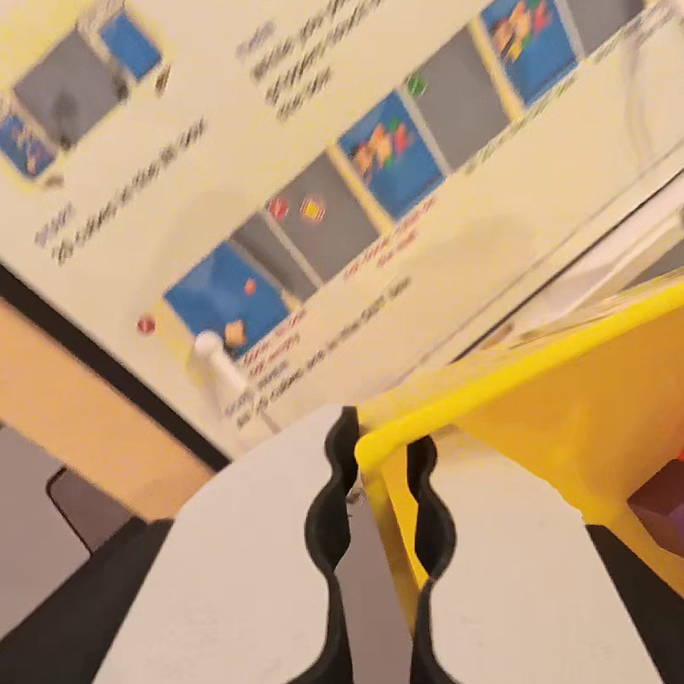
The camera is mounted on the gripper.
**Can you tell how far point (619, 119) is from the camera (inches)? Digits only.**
10.4

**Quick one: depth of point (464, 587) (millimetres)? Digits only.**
76

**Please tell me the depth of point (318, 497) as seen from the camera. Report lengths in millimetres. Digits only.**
96

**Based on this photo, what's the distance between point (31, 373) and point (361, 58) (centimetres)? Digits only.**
16.2

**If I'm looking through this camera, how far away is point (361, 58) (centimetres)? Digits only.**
23.2

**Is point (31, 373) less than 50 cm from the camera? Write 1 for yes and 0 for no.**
1

